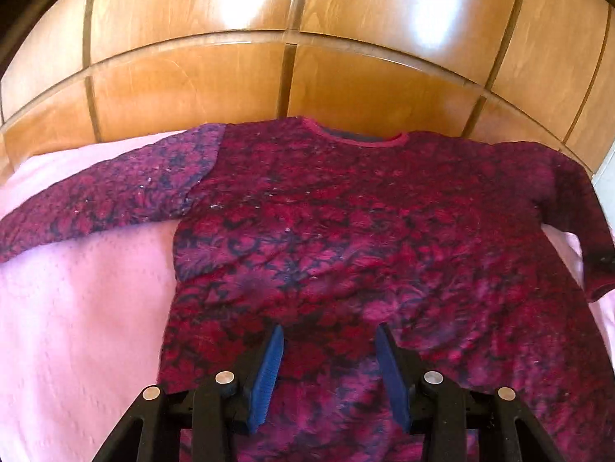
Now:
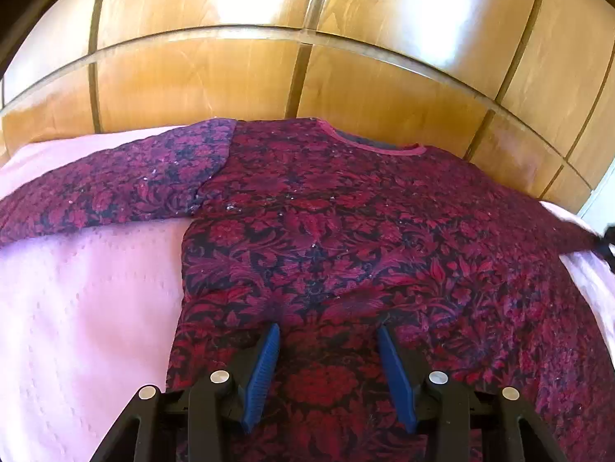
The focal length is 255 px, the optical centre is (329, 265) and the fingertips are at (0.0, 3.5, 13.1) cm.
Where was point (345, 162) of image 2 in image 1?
[326, 157]
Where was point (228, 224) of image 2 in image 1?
[210, 219]
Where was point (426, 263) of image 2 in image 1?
[397, 247]
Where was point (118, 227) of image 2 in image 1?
[120, 230]
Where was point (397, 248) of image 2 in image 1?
[368, 233]
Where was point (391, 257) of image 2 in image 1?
[362, 242]
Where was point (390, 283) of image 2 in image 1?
[361, 265]
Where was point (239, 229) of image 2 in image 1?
[219, 222]
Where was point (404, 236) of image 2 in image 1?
[376, 223]
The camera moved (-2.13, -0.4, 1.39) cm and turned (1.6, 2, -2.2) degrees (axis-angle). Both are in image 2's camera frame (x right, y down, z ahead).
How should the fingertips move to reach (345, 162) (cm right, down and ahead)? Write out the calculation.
In image 1: (326, 157)
Lens distortion: small
Corrected for the turn = (326, 157) rotated by (-1.6, -2, 2.2) degrees = (321, 165)
Shift in x = 321 − 345 = -24 px
Pixels from centre = 321 − 329 = -8 px
Depth = (focal length × move right − pixels from centre × move ahead) / shift = (255 × (-2.13) − (-8) × 1.39) / (-24) = (-543.15 − (-11.12)) / (-24) = -532.03 / (-24) = 22.2 cm
Right of the camera ≈ 1.5 cm
Down from the camera ≈ -9.6 cm
From the fingertips = (right, down, depth) − fingertips = (1.5, -9.6, 22.2) − (0.0, 3.5, 13.1) = (1.5, -13.1, 9.1) cm
Between the fingers? no
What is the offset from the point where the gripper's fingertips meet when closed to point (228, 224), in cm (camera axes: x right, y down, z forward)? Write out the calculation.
In image 1: (210, 219)
Lens distortion: too large to triangulate
Depth ≈ 13.7 cm
Right of the camera ≈ -5.8 cm
Down from the camera ≈ -2.4 cm
From the fingertips = (right, down, depth) − fingertips = (-5.8, -2.4, 13.7) − (0.0, 3.5, 13.1) = (-5.8, -5.9, 0.6) cm
Between the fingers? no
